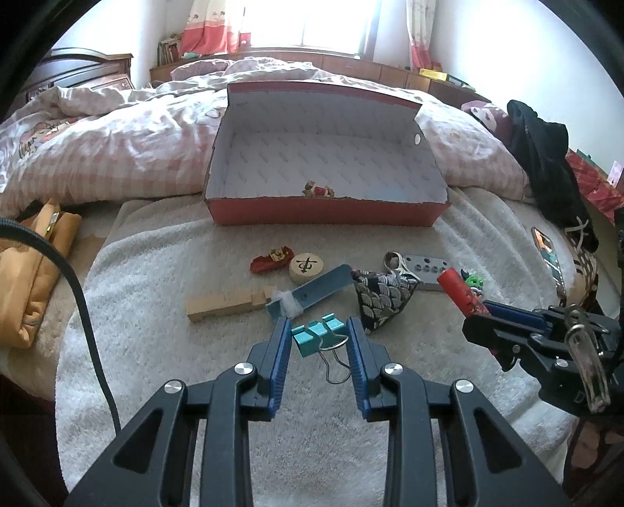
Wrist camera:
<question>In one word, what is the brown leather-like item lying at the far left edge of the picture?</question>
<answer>Bag</answer>
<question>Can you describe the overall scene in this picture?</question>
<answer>A robot gripper reaches over a pale, fluffy blanket in a bright bedroom, with an assortment of small items spread out in front of it. An open container sits behind the items, and a second black and blue gripper is visible on the right. Rumpled checked bedding and a window with curtains are in the background.</answer>
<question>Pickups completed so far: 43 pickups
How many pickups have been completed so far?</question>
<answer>So far, 43 pickups have been completed.</answer>
<question>Tell me the distance from the camera to point 444,170. In centimeters, please. Roughly is fine.</question>
<answer>about 35cm</answer>
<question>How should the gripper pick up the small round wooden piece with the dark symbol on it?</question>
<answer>Close the jaws gently on its opposite edges, taking care not to catch the red item beside it.</answer>
